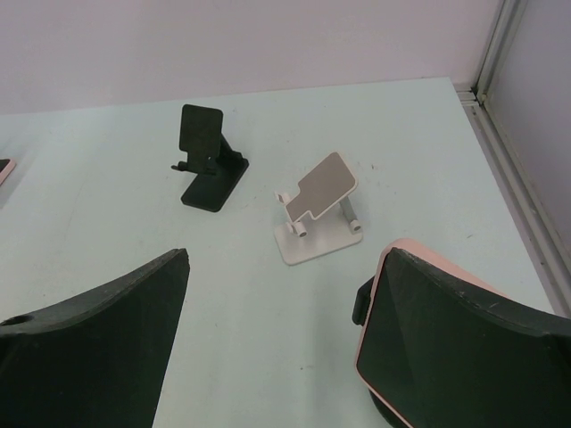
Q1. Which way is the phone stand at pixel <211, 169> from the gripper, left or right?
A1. left

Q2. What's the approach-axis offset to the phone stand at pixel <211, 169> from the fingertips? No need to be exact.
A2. roughly 29 cm

